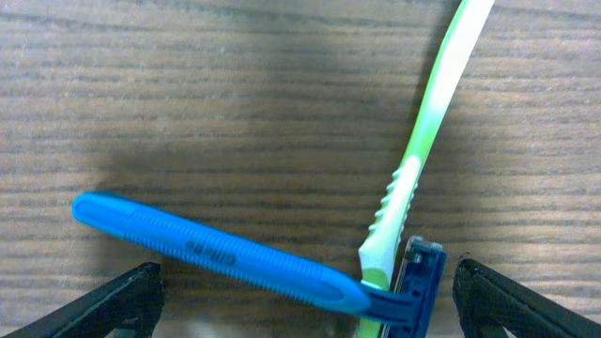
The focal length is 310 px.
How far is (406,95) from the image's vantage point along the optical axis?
0.110 m

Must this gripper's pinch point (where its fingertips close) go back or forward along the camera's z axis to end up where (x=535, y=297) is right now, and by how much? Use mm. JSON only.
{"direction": "back", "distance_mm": 27}

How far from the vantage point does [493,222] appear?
0.107 metres

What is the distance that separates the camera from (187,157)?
0.104m

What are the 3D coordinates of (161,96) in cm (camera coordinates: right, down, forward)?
(-4.9, -2.5, 10.5)

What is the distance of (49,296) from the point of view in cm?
9.7

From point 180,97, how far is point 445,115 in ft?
0.309

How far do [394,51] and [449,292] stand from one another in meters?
0.088

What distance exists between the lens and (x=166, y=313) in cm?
9.8

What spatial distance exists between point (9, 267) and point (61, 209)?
23mm

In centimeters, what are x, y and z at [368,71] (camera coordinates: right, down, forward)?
(2.3, -3.5, 11.0)

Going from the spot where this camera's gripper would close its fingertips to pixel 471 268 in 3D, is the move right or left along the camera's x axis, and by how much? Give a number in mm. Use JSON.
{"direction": "right", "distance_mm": 48}

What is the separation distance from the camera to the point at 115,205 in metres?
0.094

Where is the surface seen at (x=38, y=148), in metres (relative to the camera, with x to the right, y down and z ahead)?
(-0.089, -0.007, 0.101)

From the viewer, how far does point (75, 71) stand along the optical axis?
0.104 m

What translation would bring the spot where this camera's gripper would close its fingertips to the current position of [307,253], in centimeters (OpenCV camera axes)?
(0.2, -0.5, 0.7)

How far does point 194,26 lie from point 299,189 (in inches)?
2.70

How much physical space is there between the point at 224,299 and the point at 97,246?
46 millimetres

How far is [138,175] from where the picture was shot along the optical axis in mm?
102

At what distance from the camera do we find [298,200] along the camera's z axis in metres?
0.104

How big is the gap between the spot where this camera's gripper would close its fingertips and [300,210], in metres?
0.022
